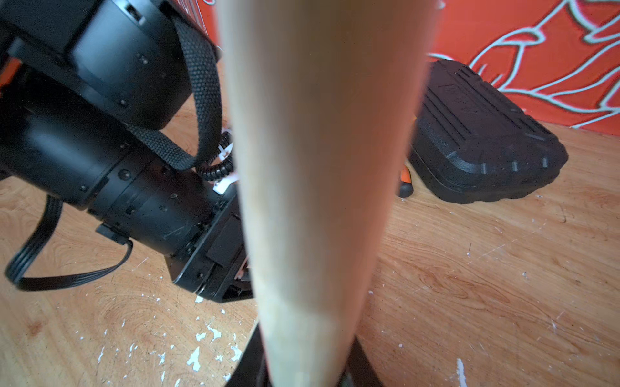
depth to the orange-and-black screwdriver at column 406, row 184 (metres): 0.281
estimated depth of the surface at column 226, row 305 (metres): 0.230
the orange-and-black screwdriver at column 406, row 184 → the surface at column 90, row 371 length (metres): 0.380
